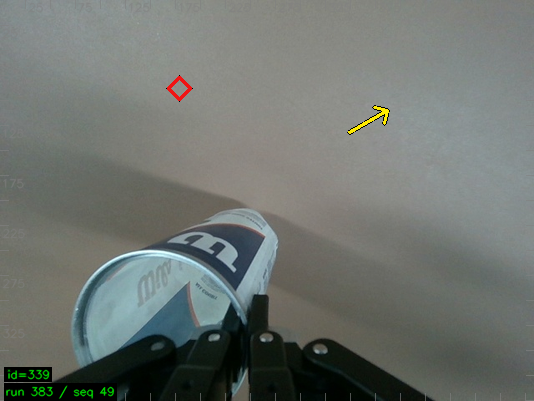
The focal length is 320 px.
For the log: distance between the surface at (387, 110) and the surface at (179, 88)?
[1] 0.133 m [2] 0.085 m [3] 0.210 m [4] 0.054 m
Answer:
3
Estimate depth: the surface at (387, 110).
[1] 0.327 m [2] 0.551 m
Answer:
1
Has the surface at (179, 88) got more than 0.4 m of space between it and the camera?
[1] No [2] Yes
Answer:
1
